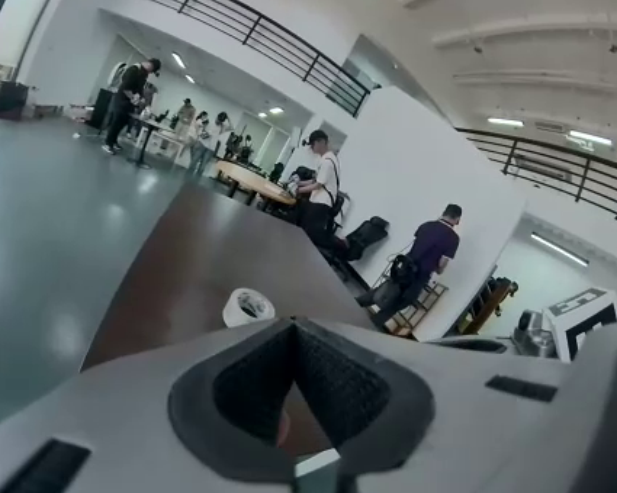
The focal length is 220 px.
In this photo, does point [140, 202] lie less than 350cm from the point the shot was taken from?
Yes.
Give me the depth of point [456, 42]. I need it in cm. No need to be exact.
~405cm.
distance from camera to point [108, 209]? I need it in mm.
~1731mm.
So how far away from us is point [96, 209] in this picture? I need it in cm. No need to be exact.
~161cm.
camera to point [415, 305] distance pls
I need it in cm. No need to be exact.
~233cm.
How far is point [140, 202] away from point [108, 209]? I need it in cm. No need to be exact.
~52cm.
